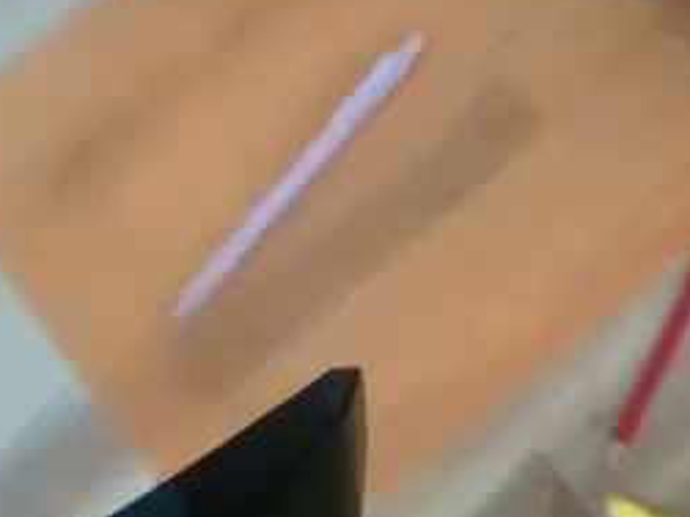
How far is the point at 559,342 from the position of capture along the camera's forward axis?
33.7 centimetres

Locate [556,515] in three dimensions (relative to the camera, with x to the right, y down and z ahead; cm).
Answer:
(8.1, 9.8, 33.4)

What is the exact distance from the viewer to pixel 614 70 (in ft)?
1.11

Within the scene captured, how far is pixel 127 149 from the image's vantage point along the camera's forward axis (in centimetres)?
36.4

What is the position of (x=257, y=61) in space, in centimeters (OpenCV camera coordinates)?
(-3.4, -7.8, 35.9)

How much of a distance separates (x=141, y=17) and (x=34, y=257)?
10.3 centimetres

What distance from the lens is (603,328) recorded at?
13.21 inches

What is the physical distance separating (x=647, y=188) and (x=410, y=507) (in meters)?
0.15

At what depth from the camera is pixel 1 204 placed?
365 mm

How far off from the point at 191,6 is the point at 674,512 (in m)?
0.27

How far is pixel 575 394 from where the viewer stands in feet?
1.10

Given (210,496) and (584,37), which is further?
(584,37)

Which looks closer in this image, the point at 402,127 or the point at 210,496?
the point at 210,496

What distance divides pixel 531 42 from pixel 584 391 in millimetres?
138

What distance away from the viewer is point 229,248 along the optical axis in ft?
1.16

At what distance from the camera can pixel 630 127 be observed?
0.34m

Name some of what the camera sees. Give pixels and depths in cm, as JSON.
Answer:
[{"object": "orange tray", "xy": [114, 158], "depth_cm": 36.5}]
